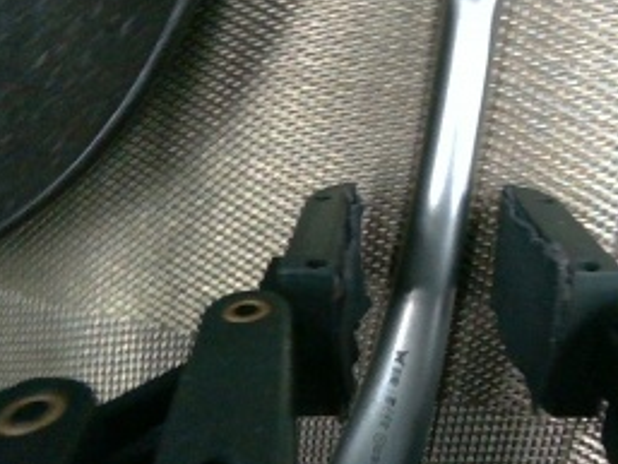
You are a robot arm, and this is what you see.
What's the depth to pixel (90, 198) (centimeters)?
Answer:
13.3 cm
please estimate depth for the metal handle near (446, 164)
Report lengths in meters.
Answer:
0.103 m
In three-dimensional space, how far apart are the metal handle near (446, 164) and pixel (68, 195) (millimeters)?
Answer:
92 mm
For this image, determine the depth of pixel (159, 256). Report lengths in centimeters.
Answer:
13.0 cm
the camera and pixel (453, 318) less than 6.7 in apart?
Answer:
yes
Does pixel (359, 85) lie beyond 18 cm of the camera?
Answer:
no
